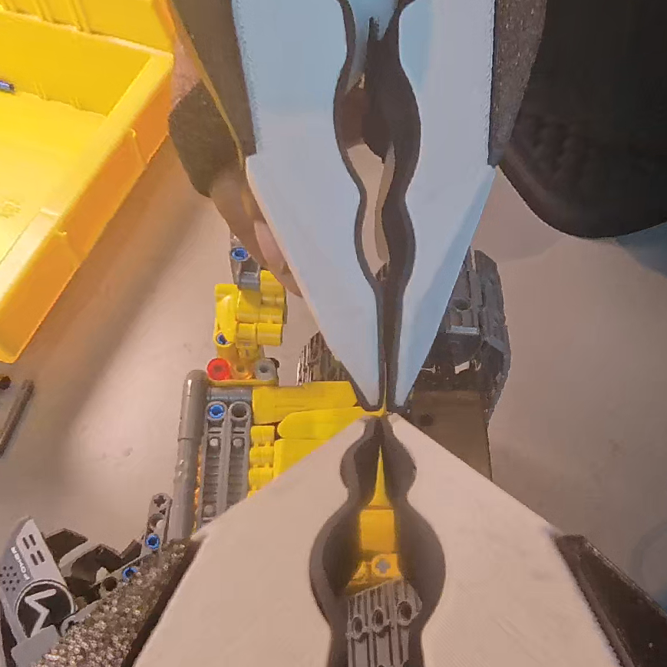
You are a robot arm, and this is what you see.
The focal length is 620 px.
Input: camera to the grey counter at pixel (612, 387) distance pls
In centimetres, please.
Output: 33.5 cm
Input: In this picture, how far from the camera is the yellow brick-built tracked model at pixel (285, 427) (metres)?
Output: 0.211 m
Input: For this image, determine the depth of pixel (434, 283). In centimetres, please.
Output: 15.8 cm
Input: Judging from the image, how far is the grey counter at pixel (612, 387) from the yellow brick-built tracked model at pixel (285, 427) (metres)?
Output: 0.212 m
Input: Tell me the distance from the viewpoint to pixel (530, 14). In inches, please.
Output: 6.7 in
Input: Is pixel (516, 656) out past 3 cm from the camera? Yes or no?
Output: Yes
